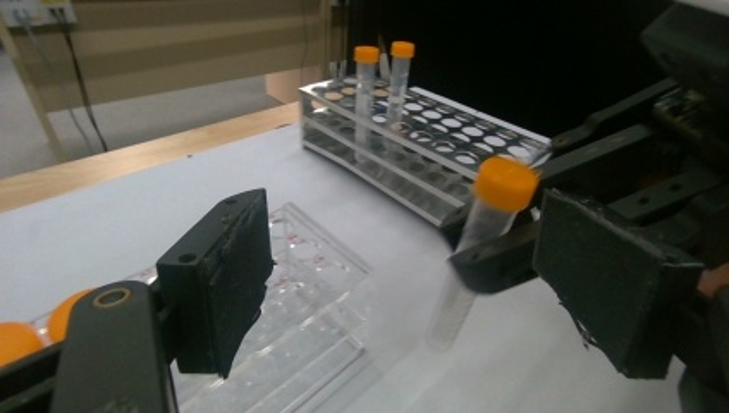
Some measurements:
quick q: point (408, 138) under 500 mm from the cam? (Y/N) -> Y
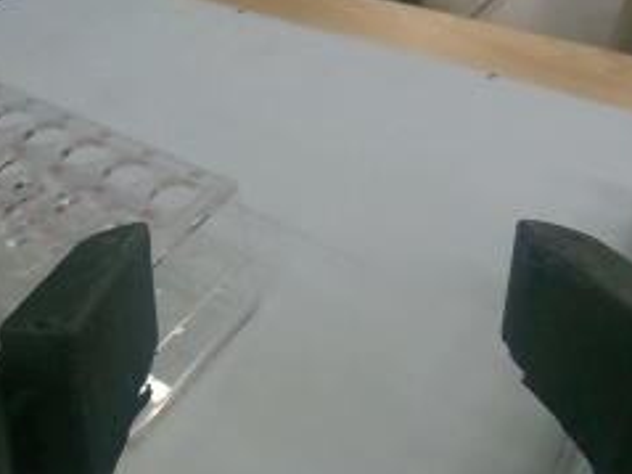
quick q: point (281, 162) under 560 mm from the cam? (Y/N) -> Y
